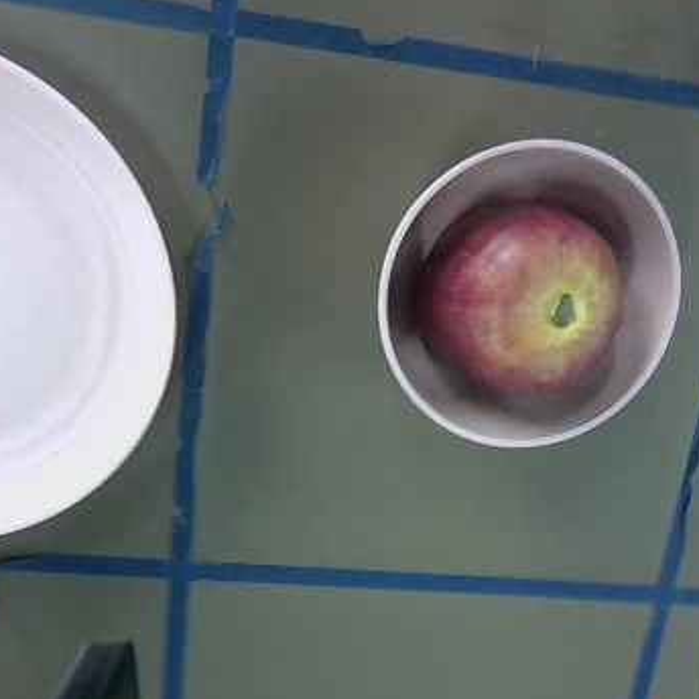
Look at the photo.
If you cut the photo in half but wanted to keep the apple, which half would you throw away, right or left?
left

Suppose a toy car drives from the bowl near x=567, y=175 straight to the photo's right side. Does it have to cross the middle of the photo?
no

